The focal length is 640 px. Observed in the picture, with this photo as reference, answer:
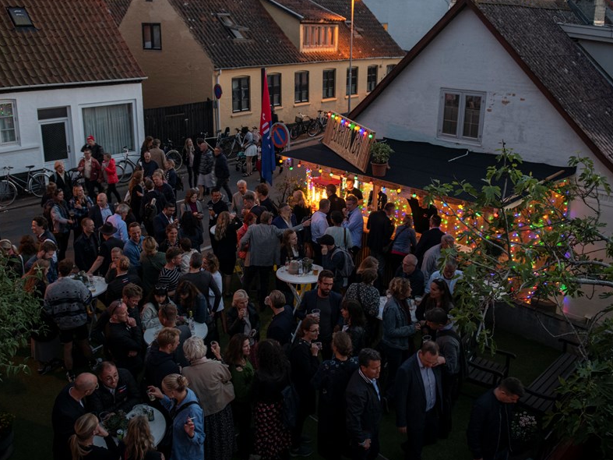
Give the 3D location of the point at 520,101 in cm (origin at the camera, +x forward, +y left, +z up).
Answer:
(1347, -446, 267)

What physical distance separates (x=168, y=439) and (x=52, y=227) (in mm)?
6857

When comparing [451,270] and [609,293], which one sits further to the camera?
[451,270]

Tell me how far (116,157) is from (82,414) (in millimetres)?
17058

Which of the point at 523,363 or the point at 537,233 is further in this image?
the point at 523,363

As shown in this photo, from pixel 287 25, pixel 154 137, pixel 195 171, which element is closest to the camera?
pixel 195 171

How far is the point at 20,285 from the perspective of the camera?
675cm

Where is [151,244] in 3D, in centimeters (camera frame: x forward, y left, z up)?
(991, 241, -22)

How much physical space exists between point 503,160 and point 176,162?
42.9ft

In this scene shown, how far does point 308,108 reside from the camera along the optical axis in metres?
31.9

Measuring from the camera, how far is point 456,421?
348 inches

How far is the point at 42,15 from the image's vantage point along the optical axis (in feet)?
67.1

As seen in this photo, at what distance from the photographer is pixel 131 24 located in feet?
92.9

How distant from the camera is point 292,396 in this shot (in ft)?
23.7

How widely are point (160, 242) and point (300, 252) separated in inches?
103

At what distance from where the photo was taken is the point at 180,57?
2695 cm

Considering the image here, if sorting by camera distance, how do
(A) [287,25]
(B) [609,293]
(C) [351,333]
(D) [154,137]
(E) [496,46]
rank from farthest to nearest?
(A) [287,25] > (D) [154,137] > (E) [496,46] > (C) [351,333] > (B) [609,293]

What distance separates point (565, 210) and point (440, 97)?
412cm

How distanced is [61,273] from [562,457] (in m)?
6.69

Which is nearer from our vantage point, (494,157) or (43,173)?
(494,157)

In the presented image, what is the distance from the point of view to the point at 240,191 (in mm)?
13342

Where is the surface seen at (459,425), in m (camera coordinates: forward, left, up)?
(8.76, -2.08, -2.65)

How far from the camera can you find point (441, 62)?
14702 mm
